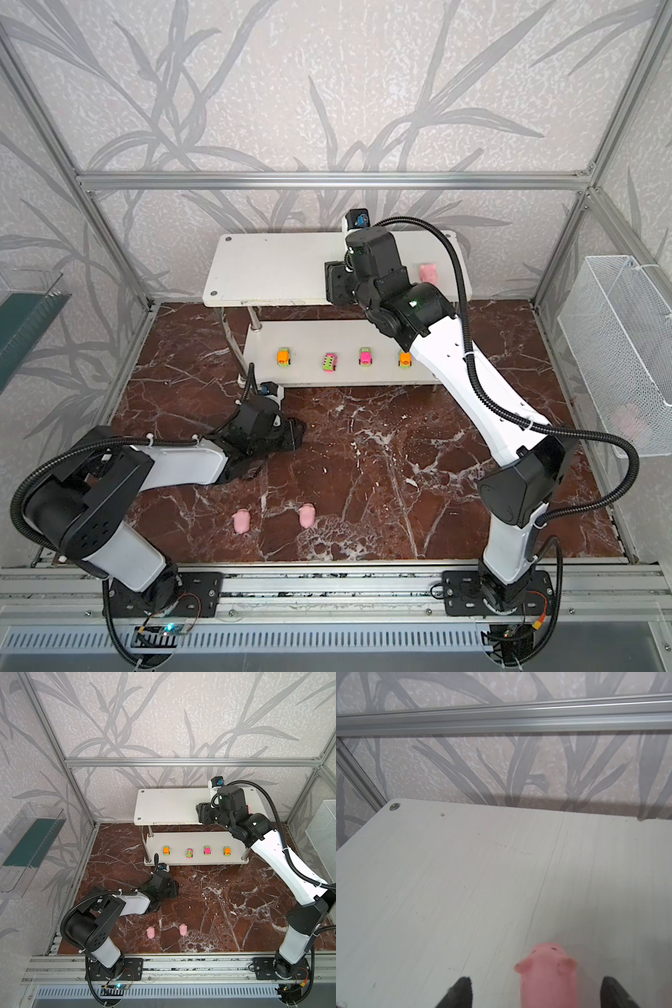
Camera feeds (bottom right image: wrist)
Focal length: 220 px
### left/right distance from the fingertips to the pink pig at pixel <548, 998>
Right by 8 mm.

### In the camera's picture, would you move the gripper up or down to point at the pink pig at pixel <548, 998>?
Down.

